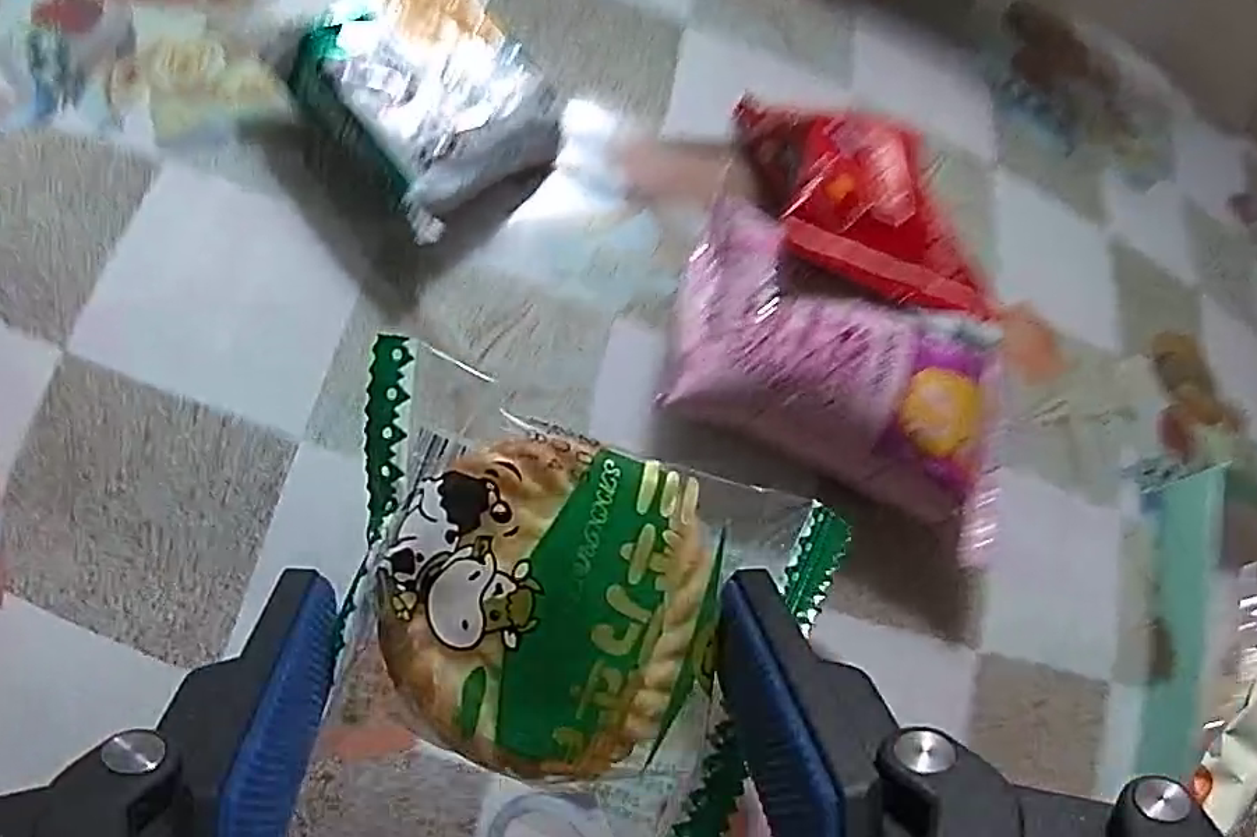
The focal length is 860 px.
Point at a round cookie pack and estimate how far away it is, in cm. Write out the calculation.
Pixel: (557, 620)
Endpoints: (482, 764), (609, 449)
Apparent size = √((609 − 482)² + (764 − 449)²) = 340 px
True size ≈ 4.7 cm
Depth = focal length × true size / apparent size = 860 × 4.7 / 340 = 11.9 cm
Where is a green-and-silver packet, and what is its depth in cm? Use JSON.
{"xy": [426, 94], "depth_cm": 22.0}
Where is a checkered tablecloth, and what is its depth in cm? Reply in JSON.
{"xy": [186, 304], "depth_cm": 21.1}
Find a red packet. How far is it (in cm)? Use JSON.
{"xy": [862, 194], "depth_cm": 21.7}
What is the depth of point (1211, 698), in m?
0.232
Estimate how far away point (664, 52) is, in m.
0.282
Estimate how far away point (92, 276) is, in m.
0.208
